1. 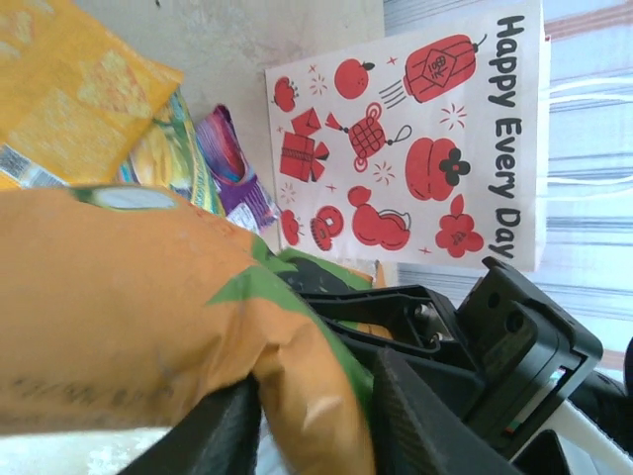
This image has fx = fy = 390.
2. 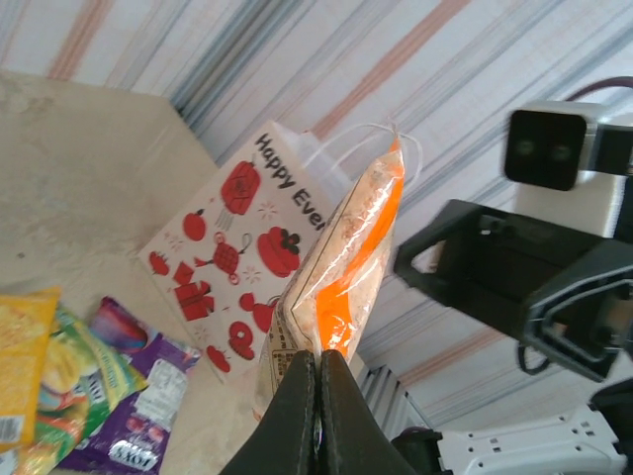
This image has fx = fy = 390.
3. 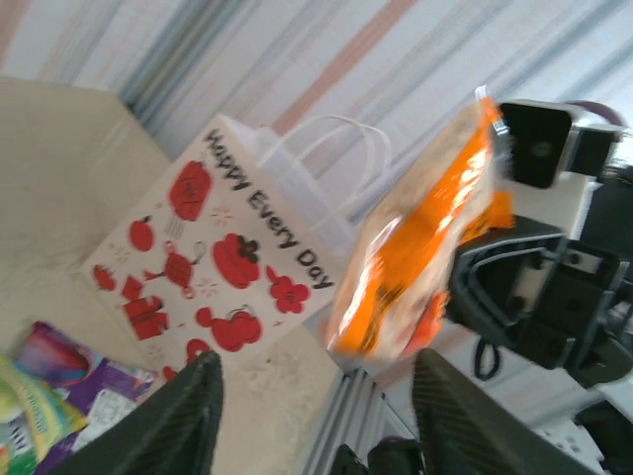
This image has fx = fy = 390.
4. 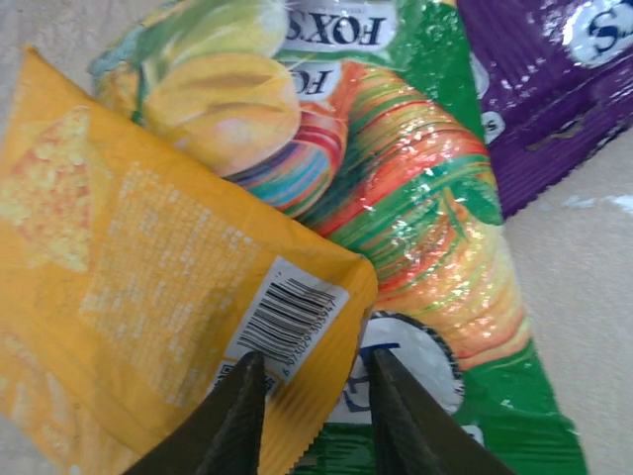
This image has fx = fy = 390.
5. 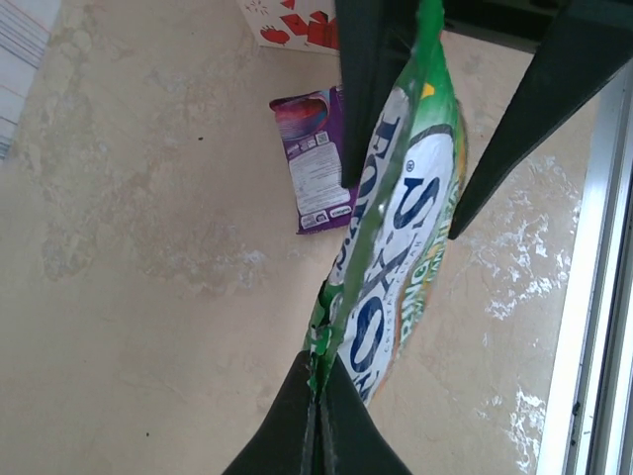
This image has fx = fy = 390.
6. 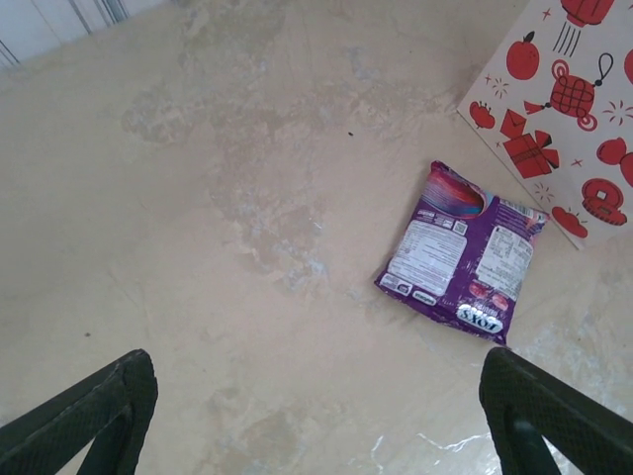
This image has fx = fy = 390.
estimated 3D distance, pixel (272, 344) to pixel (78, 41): 43.2cm
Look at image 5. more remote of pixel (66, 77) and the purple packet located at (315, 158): Pixel (66, 77)
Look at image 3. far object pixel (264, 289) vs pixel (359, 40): Pixel (359, 40)
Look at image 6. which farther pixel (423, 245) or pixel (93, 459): Pixel (423, 245)
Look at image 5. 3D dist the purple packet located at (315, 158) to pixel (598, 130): 27.5cm
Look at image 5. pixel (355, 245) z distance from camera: 8.5cm
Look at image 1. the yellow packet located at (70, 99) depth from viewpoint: 22.9cm
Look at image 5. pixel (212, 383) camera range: 40.5cm
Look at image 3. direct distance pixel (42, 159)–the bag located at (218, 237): 32.7cm
